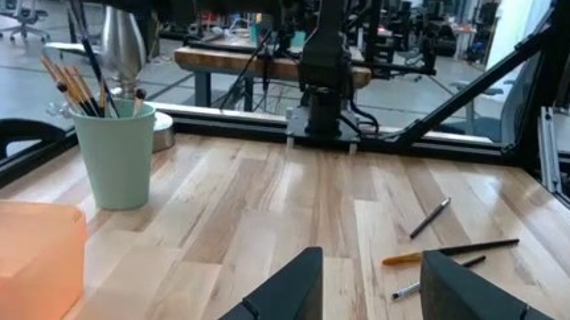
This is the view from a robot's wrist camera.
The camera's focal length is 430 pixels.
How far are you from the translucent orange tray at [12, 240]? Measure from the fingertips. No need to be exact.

roughly 36 cm

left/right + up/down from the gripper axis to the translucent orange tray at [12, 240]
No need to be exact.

Move the gripper 27 cm left and 9 cm down.

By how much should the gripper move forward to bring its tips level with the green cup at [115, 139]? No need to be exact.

33 cm more.

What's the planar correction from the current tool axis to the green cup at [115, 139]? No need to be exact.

To line the gripper up with the green cup at [115, 139] in its own frame, it should move 24 cm left and 3 cm down.

